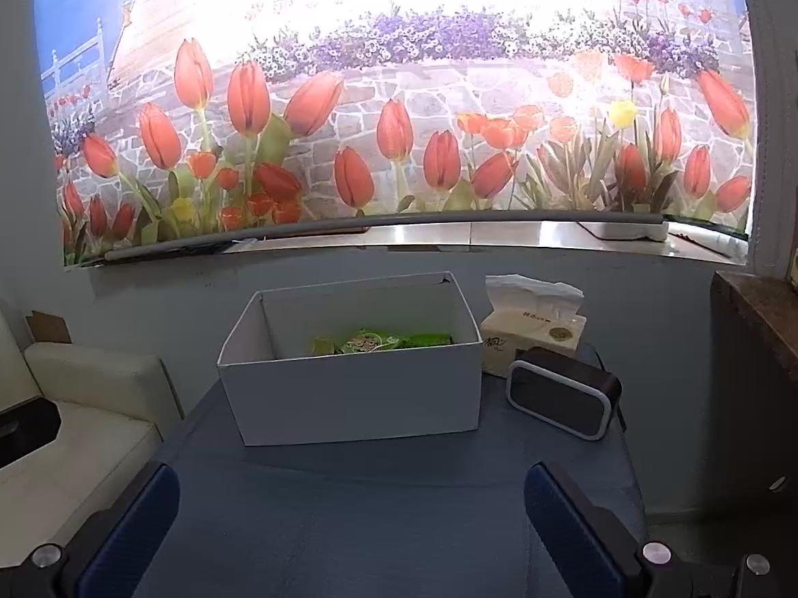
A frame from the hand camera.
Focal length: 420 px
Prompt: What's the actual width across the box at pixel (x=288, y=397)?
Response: My estimate is 0.277 metres.

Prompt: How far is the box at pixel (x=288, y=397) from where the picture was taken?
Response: About 0.450 metres from the camera.

